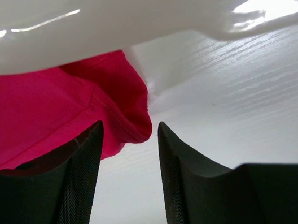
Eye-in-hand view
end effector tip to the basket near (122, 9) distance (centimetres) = 7.4
